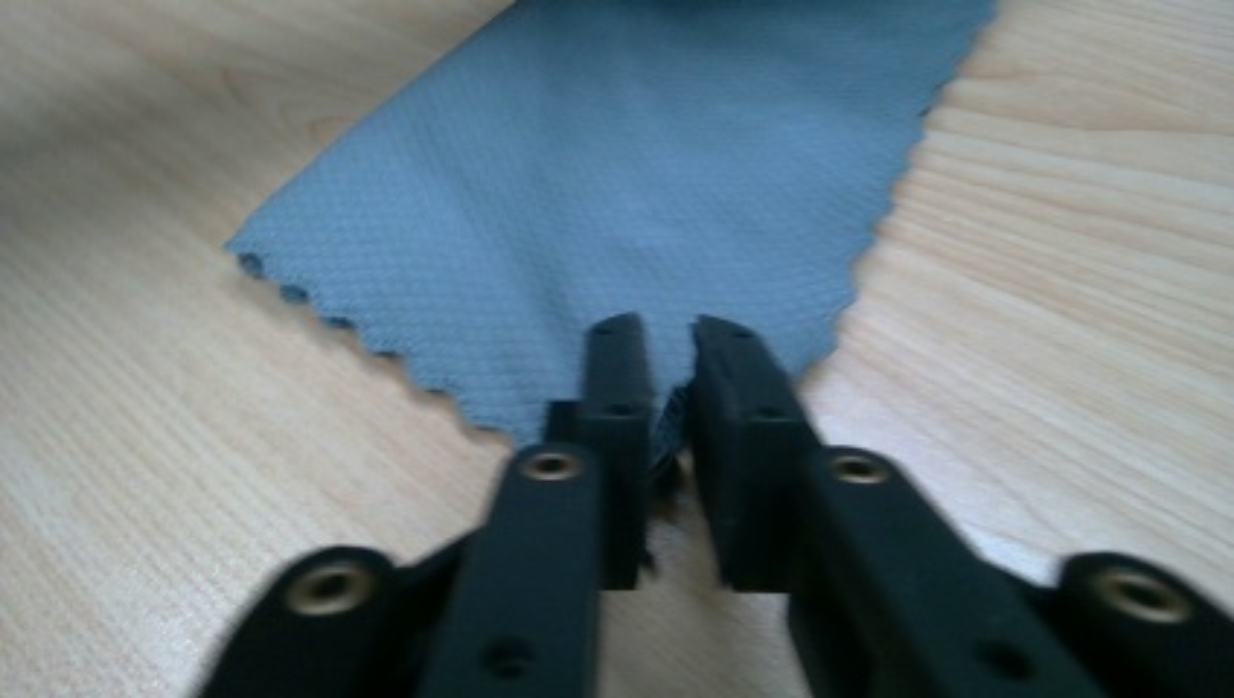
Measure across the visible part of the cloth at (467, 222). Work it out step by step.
Real span: about 14.1 cm
Edges: (248, 222), (874, 222)
Apparent span = 874 - 248 = 626 px
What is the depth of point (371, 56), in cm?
19.6
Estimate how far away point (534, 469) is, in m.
0.069
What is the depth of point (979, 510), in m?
0.108
